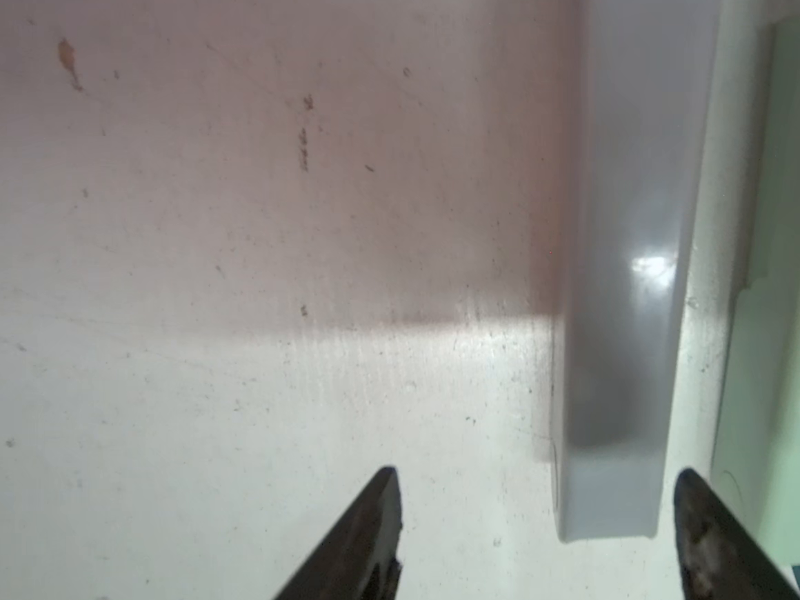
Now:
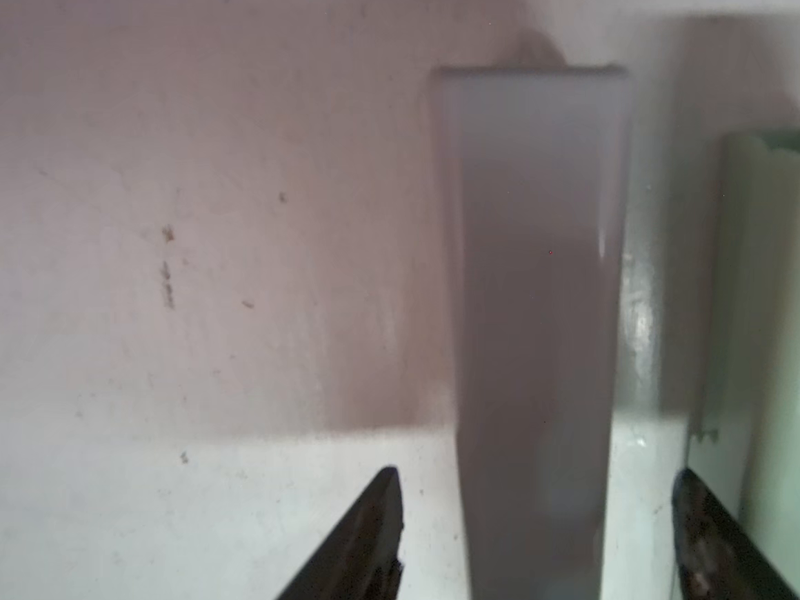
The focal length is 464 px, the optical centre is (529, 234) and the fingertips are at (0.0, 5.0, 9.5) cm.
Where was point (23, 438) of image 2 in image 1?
[169, 289]
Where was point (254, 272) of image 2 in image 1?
[377, 139]
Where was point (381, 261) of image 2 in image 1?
[483, 131]
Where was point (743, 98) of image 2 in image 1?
out of view
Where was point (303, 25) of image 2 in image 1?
out of view
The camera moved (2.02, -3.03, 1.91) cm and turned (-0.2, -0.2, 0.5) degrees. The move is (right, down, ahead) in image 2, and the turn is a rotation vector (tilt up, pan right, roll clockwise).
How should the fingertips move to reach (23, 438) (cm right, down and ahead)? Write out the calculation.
In image 1: (169, 289)
Lens distortion: small
Without the rotation = (169, 289) rotated by (0.2, 0.2, -0.5) degrees = (172, 290)
Shift in x = 172 - 23 = 149 px
Pixels from centre = 172 - 529 = -357 px
Depth = (focal length * move right - pixels from centre * move ahead) / shift = (464 * 2.02 - (-357) * 1.91) / 149 = (937.28 - (-681.87)) / 149 = 1619.15 / 149 = 10.9 cm
Right of the camera ≈ -12.0 cm
Down from the camera ≈ 4.5 cm
Offset = (right, down, depth) - fingertips = (-12.0, 4.5, 10.9) - (0.0, 5.0, 9.5) = (-12.0, -0.5, 1.4) cm
If I closed now, would that point be between the fingertips? no
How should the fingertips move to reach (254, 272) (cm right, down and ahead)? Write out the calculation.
In image 1: (377, 139)
Lens distortion: small
Without the rotation = (377, 139) rotated by (0.2, 0.2, -0.5) degrees = (378, 139)
Shift in y = 139 - 272 = -133 px
Pixels from centre = 139 - 234 = -95 px
Depth = (focal length * move down - pixels from centre * move ahead) / shift = (464 * (-3.03) - (-95) * 1.91) / (-133) = (-1405.92 - (-181.45)) / (-133) = -1224.47 / (-133) = 9.2 cm
Right of the camera = (x - centre x) * depth / focal length = (254 - 529) * 9.2 / 464 = -5.5 cm
Down from the camera = (y - centre y) * depth / focal length = (272 - 234) * 9.2 / 464 = 0.8 cm
Offset = (right, down, depth) - fingertips = (-5.5, 0.8, 9.2) - (0.0, 5.0, 9.5) = (-5.5, -4.2, -0.3) cm
If I closed now, would that point be between the fingertips? no
